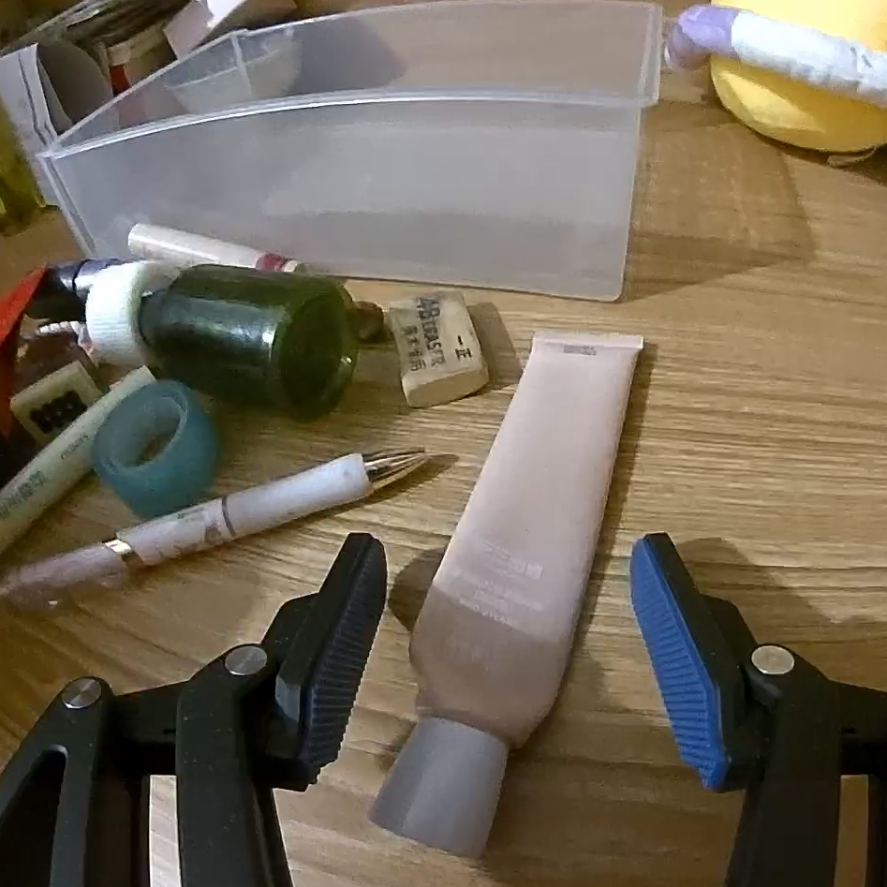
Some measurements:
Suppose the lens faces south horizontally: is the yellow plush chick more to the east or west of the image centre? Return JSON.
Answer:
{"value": "west"}
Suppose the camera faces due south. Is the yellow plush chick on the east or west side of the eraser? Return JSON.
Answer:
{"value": "west"}
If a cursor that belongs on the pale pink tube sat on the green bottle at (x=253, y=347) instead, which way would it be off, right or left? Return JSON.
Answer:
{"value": "left"}
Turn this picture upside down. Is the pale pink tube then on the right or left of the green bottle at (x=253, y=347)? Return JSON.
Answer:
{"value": "left"}
